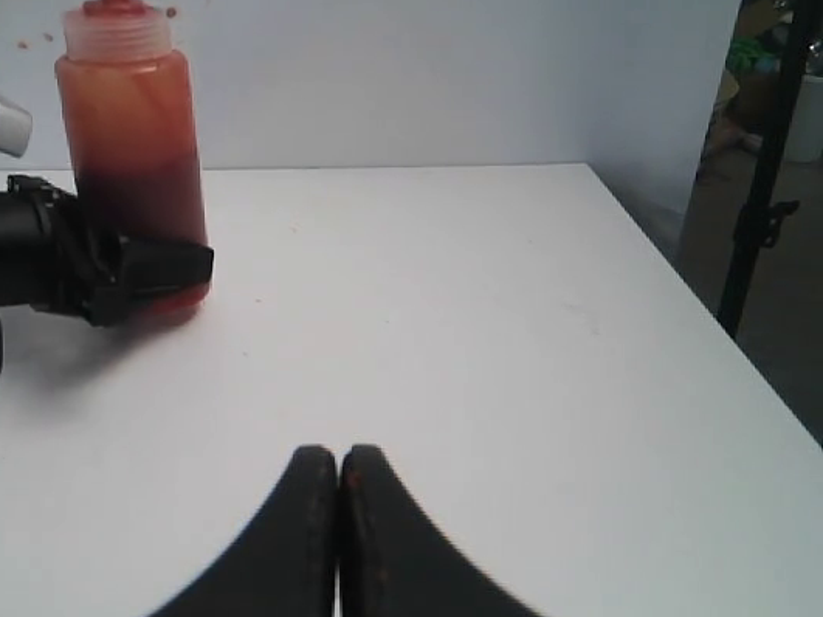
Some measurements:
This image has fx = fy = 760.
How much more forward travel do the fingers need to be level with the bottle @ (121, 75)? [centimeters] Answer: The bottle @ (121, 75) is 32.6 cm ahead.
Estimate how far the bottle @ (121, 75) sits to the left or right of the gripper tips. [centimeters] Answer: 10.6 cm left, approximately.
